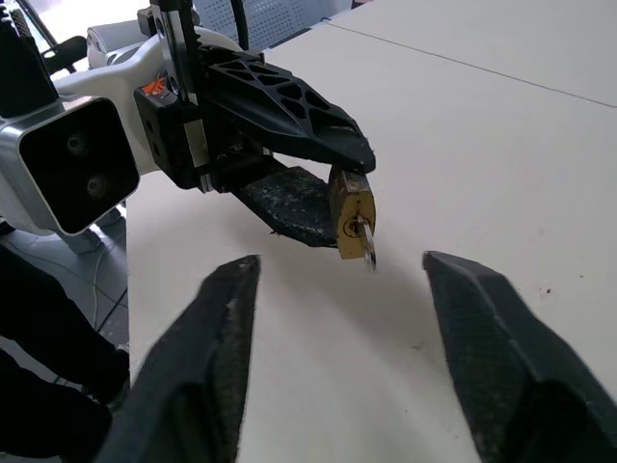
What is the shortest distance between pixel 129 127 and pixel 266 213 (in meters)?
0.073

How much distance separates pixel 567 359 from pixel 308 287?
0.173 m

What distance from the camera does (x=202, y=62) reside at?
138 mm

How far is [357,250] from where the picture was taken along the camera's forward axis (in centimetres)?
11.5

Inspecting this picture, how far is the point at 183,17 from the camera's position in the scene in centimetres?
12.4

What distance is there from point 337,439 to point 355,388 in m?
0.024

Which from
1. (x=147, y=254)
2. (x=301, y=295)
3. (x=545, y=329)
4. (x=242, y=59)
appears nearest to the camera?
(x=545, y=329)

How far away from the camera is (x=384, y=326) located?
196mm

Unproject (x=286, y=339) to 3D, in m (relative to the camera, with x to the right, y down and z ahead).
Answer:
(-0.010, 0.059, 0.208)

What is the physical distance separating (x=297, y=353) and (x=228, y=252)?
0.102m

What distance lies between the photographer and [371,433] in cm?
16.0

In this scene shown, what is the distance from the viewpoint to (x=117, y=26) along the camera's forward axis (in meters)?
0.165

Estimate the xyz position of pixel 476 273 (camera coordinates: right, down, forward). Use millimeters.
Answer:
(36, 9, 80)

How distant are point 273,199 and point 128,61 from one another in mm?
82

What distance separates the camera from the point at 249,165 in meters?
0.159

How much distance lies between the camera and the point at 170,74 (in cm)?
13.7

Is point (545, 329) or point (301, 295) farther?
point (301, 295)

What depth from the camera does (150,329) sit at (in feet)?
0.804

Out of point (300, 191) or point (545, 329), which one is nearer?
point (545, 329)

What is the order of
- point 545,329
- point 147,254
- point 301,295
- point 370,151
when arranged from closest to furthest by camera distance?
point 545,329 < point 370,151 < point 301,295 < point 147,254

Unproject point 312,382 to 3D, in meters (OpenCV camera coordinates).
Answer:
(0.004, 0.074, 0.185)

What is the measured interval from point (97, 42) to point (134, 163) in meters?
0.055

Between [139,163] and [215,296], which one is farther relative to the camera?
[139,163]
